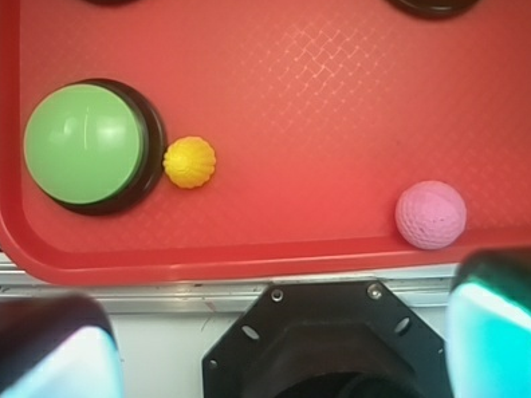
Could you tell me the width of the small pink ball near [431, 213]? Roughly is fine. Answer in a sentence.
The physical width of the small pink ball near [431, 213] comes out to 4 cm.

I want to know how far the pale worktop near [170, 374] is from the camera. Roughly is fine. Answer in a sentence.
In this image, the depth of the pale worktop near [170, 374] is roughly 29 cm.

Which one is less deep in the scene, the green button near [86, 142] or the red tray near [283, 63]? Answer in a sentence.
Out of the green button near [86, 142] and the red tray near [283, 63], closest to the camera is the green button.

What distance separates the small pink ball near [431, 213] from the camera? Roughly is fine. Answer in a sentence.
Seen from the camera, the small pink ball near [431, 213] lies at a depth of 26 cm.

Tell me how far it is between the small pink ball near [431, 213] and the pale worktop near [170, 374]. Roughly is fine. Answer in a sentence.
A straight line from the small pink ball near [431, 213] to the pale worktop near [170, 374] would be 20 cm long.

